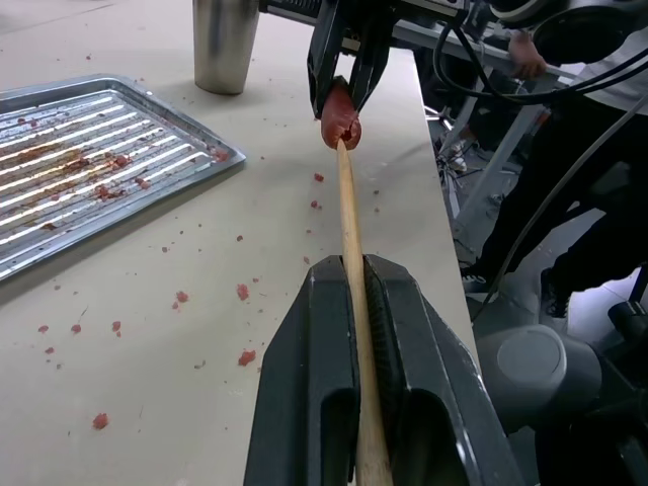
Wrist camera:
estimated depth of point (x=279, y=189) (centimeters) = 28.7
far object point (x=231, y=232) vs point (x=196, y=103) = point (x=196, y=103)
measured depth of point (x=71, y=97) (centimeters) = 30.1
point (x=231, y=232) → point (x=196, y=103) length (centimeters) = 17.8
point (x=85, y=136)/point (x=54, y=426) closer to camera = point (x=54, y=426)
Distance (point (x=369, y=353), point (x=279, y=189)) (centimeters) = 22.4
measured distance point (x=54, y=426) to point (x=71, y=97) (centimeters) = 25.6
